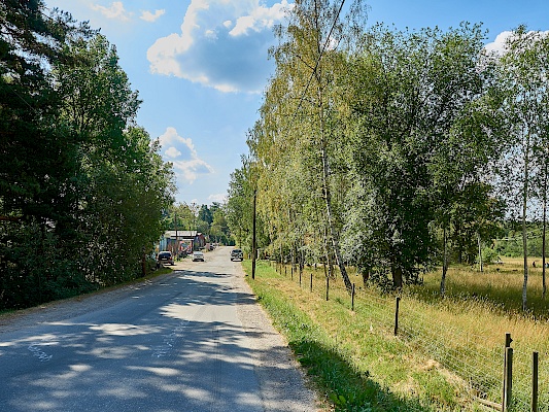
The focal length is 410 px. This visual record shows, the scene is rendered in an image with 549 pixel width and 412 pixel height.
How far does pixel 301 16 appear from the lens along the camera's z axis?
17.2 meters

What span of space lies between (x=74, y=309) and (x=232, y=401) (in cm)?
1106

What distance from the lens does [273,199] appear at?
92.2 ft

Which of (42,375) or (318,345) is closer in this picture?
(42,375)

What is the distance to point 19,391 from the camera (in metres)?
5.66

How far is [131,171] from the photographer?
2886cm

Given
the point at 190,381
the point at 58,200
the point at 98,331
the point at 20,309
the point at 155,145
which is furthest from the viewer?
the point at 155,145

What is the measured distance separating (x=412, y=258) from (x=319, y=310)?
19.4 feet

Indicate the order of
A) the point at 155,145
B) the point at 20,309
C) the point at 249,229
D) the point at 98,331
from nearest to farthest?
the point at 98,331 → the point at 20,309 → the point at 155,145 → the point at 249,229

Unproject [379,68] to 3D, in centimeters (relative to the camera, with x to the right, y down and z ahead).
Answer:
(446, -584, 1741)

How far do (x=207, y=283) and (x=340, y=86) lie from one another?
1434cm

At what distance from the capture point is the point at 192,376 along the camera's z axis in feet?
21.5

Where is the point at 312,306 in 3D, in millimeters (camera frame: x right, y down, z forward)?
(1316, 3451, 14177)

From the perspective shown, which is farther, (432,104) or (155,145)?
(155,145)

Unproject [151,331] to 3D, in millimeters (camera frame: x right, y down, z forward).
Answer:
(-3006, 3074, 10256)

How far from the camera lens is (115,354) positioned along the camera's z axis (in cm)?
776

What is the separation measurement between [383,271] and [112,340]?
12114 mm

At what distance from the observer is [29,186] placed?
16610 millimetres

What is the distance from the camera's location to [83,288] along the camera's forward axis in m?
20.1

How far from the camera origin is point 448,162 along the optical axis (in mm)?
15934

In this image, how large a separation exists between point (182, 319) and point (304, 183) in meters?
9.15

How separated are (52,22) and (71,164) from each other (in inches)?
240

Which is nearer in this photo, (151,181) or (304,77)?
(304,77)
